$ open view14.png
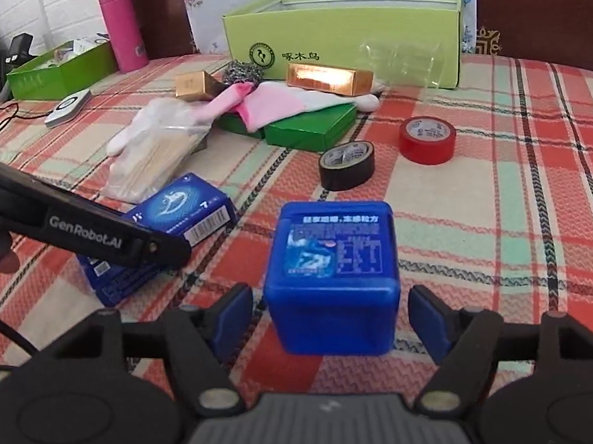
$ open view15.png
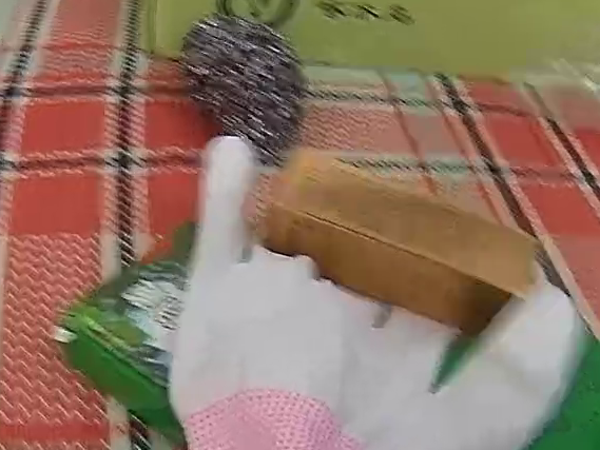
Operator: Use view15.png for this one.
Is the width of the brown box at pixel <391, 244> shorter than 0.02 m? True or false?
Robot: false
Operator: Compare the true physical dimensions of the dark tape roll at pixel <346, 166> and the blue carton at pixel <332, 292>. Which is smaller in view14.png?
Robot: the dark tape roll
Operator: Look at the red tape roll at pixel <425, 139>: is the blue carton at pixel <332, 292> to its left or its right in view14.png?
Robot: left
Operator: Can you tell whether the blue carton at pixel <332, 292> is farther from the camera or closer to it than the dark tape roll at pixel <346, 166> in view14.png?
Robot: closer
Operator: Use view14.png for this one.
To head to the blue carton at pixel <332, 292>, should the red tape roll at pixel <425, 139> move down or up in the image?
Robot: down
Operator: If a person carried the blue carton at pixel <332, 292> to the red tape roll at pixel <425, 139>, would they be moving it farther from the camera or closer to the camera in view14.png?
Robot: farther
